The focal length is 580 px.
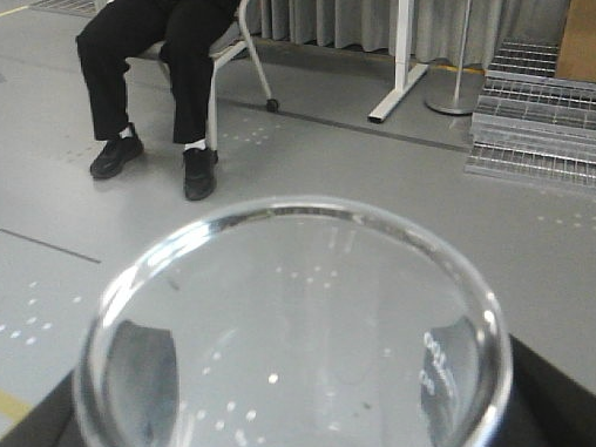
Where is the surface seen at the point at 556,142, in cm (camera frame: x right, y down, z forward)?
(93.6, -29.4, 209.6)

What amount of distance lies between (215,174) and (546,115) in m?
1.253

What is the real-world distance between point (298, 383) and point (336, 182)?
1.974m

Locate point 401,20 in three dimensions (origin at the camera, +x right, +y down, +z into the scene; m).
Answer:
(0.444, -0.871, 2.473)

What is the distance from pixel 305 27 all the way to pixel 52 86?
4.475ft

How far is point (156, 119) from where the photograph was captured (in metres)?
2.568

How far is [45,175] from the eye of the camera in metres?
2.181

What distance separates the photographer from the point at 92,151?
2325mm

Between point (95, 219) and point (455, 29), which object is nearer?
point (95, 219)

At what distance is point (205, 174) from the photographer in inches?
79.19

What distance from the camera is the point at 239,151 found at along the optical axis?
89.98 inches

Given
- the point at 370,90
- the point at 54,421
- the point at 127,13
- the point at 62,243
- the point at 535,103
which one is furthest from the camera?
the point at 370,90

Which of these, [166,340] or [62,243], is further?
[62,243]

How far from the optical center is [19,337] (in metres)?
1.504

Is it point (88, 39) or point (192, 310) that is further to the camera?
point (88, 39)

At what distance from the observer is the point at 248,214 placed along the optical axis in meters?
0.122

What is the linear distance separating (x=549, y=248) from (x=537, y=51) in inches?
47.38

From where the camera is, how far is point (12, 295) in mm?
1641

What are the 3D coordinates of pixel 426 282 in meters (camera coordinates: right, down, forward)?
(0.025, 0.011, 0.111)

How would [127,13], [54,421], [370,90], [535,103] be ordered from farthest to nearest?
1. [370,90]
2. [535,103]
3. [127,13]
4. [54,421]

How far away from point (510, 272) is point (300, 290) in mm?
1649

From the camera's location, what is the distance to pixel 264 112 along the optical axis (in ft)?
8.467

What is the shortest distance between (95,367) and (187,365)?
0.021 meters
